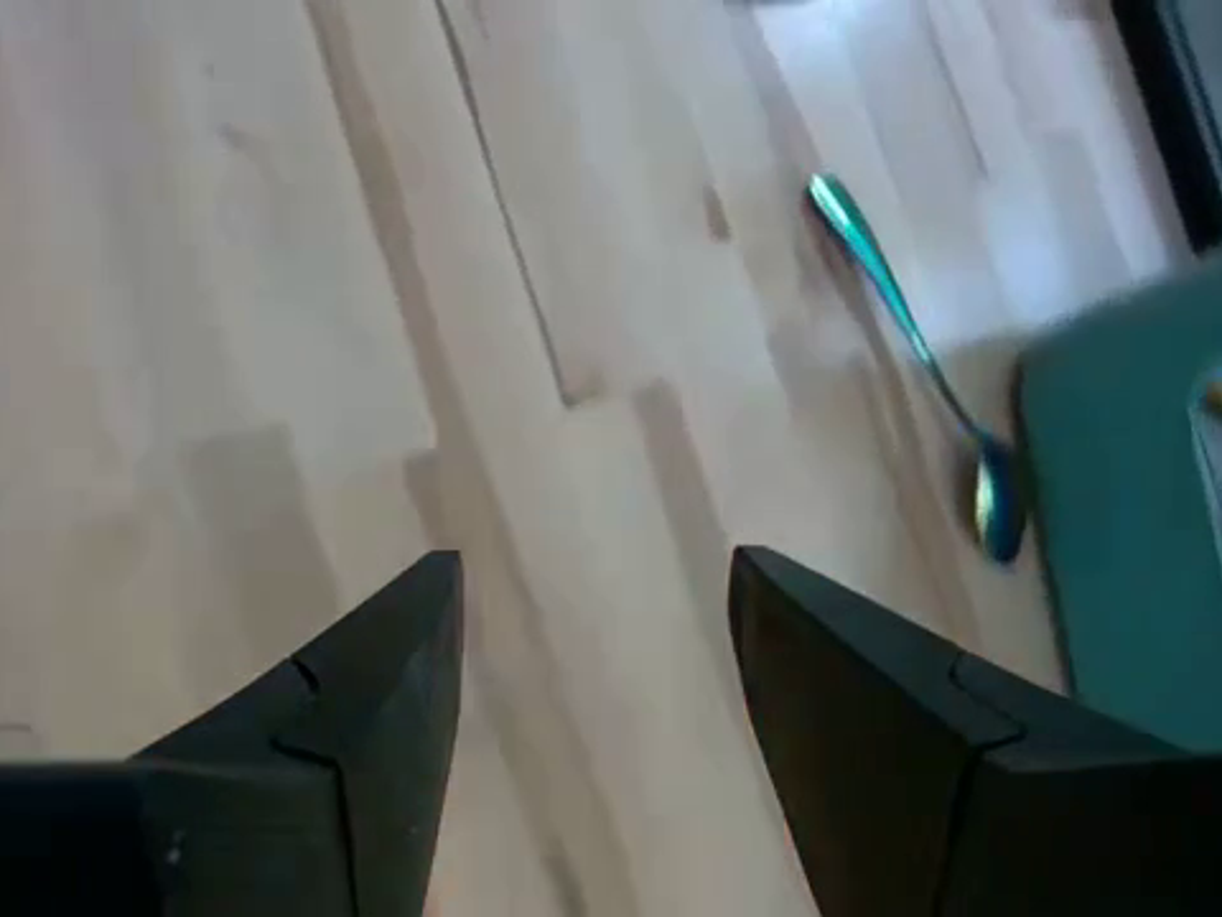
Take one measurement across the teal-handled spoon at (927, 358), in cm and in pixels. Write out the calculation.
Real span ~ 16.1 cm
Edges: (844, 187), (1019, 546)
Span in the image = sqrt((1019 - 844)**2 + (546 - 187)**2) = 399 px
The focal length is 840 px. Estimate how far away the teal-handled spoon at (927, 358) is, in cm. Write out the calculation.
Depth = focal length * real span / span in the image = 840 * 16.1 / 399 = 33.9 cm
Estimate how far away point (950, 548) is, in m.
0.327
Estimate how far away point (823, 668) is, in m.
0.087
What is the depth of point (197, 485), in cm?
23.2
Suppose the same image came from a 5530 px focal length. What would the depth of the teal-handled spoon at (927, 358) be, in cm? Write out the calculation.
Depth = focal length * real span / span in the image = 5530 * 16.1 / 399 = 223.1 cm
